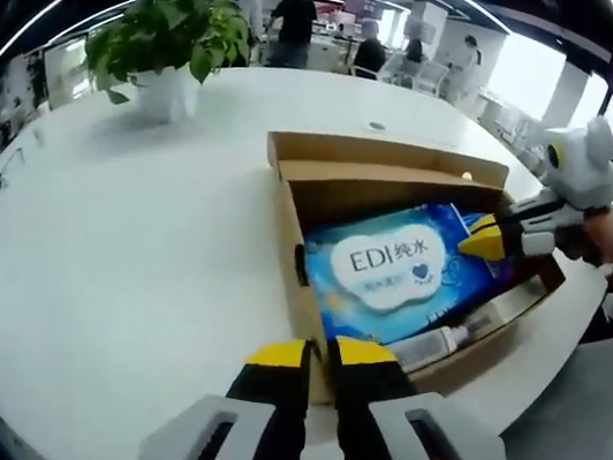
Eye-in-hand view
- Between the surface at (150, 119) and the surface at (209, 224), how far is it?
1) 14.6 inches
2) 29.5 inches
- 1
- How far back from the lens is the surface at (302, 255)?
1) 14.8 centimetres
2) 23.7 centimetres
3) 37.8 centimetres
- 1
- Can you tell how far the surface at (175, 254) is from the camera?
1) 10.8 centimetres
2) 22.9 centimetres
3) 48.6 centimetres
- 2
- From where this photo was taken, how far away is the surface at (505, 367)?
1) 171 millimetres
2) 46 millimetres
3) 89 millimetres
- 1
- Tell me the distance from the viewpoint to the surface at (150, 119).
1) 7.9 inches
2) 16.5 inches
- 2
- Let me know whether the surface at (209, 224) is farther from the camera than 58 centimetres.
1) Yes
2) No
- 2
